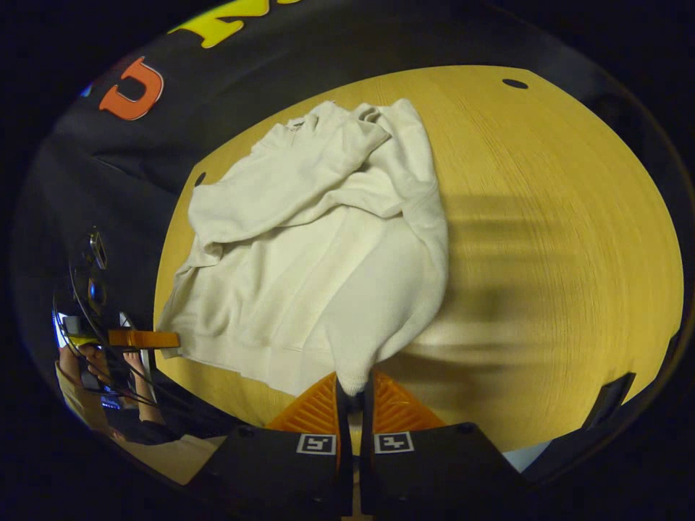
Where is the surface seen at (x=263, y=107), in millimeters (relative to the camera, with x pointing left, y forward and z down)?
(237, 479, -483)

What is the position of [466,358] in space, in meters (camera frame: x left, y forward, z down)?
(-0.105, 0.168, 0.098)

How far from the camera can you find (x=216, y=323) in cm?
28.5

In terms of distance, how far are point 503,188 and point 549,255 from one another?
96 millimetres

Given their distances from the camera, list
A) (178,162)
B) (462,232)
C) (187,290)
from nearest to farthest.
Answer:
1. (462,232)
2. (187,290)
3. (178,162)

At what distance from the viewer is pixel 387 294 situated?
15.9 centimetres

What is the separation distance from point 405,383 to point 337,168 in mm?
265

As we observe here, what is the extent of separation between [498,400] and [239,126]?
86.2 cm

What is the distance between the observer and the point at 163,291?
46.8cm

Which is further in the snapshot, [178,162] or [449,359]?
[178,162]

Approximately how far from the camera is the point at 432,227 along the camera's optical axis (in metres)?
0.189

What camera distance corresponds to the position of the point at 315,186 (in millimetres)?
258

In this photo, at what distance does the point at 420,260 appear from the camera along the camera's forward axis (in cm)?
17.7

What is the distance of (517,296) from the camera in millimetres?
166

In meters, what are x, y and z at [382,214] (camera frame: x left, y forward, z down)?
(-0.035, 0.225, -0.052)

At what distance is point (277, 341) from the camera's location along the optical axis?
23.4cm

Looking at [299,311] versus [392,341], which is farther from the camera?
[299,311]

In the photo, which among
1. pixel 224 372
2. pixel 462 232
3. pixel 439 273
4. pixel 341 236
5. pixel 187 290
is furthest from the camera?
pixel 187 290

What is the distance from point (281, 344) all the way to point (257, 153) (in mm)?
423

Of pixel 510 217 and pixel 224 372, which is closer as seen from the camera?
pixel 510 217

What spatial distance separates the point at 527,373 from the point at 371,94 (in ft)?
1.838

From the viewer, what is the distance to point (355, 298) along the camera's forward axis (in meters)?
0.167

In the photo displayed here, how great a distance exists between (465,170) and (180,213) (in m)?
0.732
